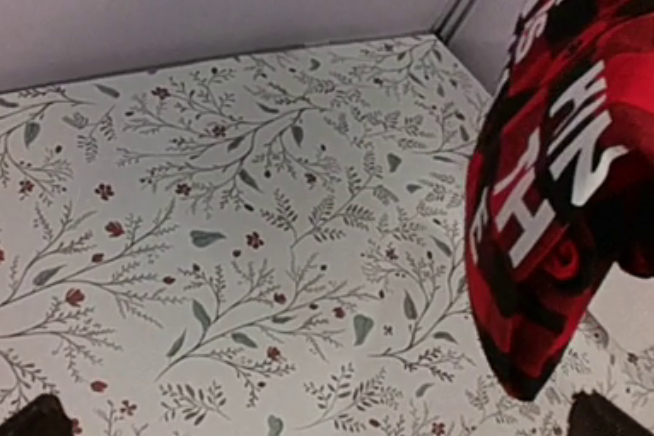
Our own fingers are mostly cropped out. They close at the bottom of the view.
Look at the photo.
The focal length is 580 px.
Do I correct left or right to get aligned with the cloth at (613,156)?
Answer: Right
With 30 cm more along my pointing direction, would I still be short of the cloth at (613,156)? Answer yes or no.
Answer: No
